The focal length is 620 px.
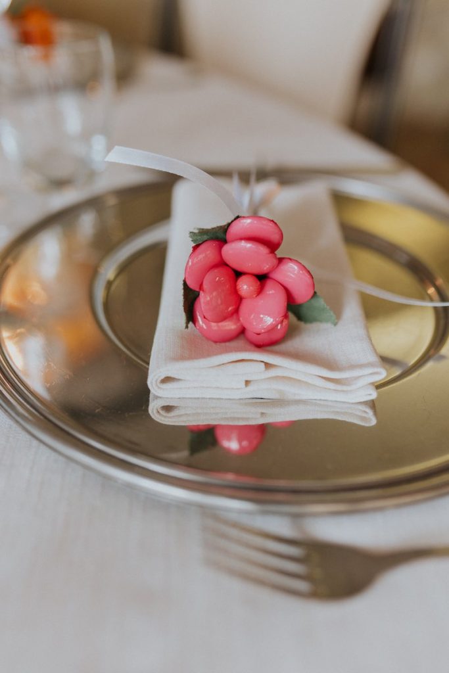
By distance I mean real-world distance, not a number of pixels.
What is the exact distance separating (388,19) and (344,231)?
1246 millimetres

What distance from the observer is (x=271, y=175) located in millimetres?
758

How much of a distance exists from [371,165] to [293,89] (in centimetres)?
60

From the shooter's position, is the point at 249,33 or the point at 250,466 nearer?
the point at 250,466

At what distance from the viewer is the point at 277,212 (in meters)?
0.62

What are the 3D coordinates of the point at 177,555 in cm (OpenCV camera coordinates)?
(-3, 12, 34)

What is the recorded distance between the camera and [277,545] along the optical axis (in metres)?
0.35

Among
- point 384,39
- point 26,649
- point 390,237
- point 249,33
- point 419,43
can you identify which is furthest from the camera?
point 419,43

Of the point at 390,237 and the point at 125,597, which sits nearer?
the point at 125,597

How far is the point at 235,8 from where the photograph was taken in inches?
49.5

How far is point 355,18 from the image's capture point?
3.90ft

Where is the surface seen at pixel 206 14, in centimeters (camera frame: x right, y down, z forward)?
(-4, -66, 128)

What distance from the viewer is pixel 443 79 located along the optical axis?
2.49 meters

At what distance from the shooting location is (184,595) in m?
0.32

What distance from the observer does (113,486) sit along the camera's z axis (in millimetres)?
380

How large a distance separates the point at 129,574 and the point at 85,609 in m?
0.03

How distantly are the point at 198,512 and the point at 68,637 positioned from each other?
96 mm

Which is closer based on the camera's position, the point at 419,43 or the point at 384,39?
the point at 384,39

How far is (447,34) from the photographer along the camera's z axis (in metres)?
2.39

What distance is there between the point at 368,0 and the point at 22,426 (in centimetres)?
110

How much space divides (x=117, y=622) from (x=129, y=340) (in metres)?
0.22

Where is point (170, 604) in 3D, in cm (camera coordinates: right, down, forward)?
(-3, 14, 32)

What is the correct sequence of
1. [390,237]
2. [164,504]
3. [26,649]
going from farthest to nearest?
[390,237]
[164,504]
[26,649]
